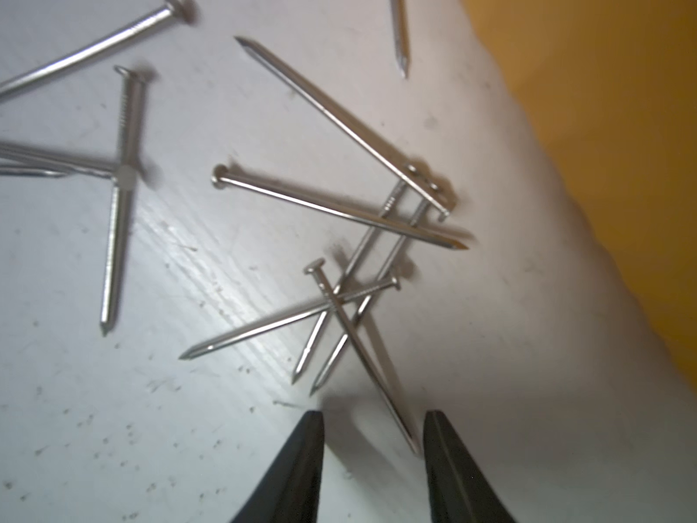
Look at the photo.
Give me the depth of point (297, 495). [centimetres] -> 7 centimetres
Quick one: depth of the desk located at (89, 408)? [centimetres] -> 10 centimetres
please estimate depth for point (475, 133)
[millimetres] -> 82 millimetres
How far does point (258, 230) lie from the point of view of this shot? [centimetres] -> 9 centimetres
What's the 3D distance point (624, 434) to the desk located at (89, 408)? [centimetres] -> 18 centimetres
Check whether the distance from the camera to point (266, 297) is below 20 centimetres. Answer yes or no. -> yes
